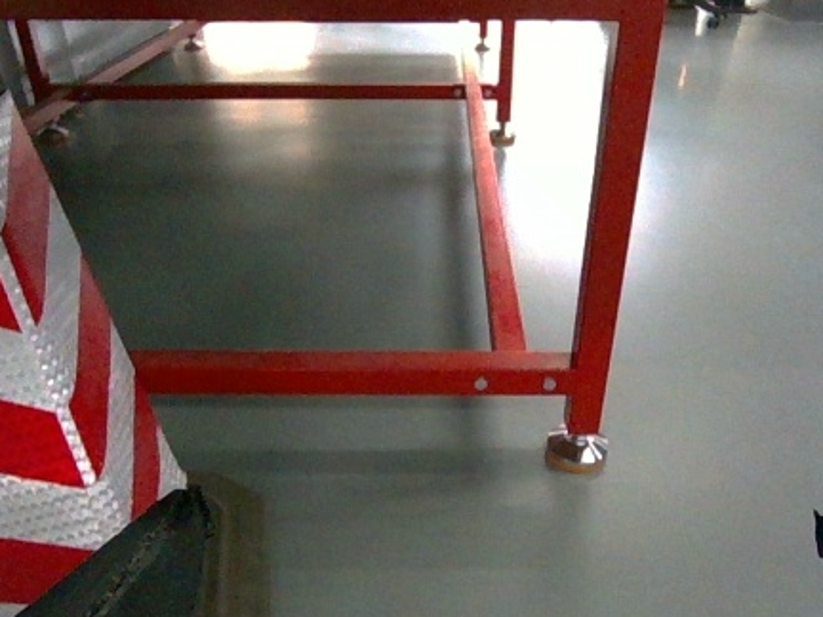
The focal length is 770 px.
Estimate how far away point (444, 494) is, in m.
0.916
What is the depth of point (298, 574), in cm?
80.5
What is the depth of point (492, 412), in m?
1.054
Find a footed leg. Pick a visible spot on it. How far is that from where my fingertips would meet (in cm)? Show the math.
Where the fingertips would meet: pixel (508, 509), depth ≈ 10.1 cm
Footed leg: pixel (580, 448), depth ≈ 94.2 cm
Ahead = object depth - fingertip depth = 94.2 - 10.1 = 84.1 cm
Right of the fingertips ≈ 16.3 cm
Down from the fingertips ≈ 11.5 cm
Straight-line distance = √(ahead² + right² + down²) = √(84.1² + 16.3² + 11.5²) = 86.4 cm
